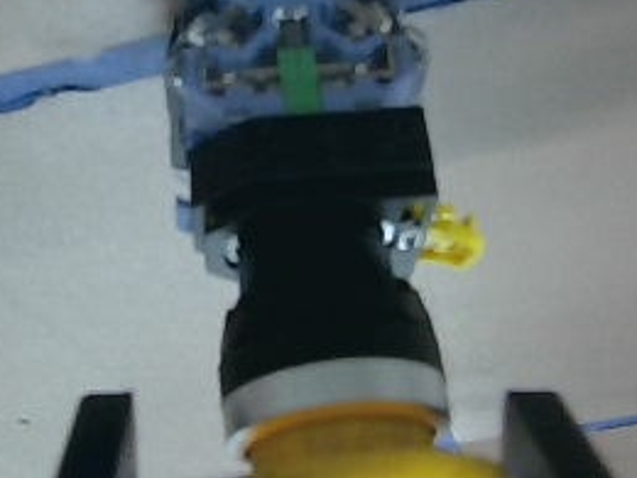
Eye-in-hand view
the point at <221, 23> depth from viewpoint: 15 cm.
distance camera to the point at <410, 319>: 14 cm.
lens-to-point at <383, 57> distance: 15 cm.
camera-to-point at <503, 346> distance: 31 cm.
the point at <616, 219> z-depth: 25 cm.
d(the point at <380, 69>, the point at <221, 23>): 2 cm.
